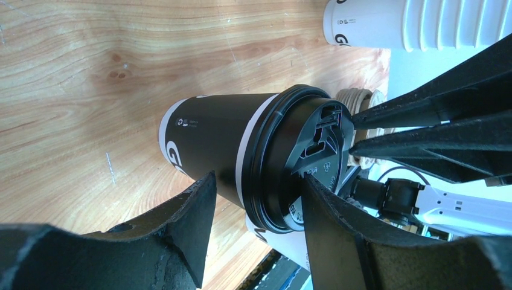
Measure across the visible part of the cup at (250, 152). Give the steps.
Actual size ≈ 7.5 cm
Endpoints: (221, 194), (300, 84)
Size in pixels = √((300 - 221)² + (194 - 84)²) = 135 px
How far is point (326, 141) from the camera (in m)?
0.151
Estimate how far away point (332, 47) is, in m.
0.405
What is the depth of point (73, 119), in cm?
15.4
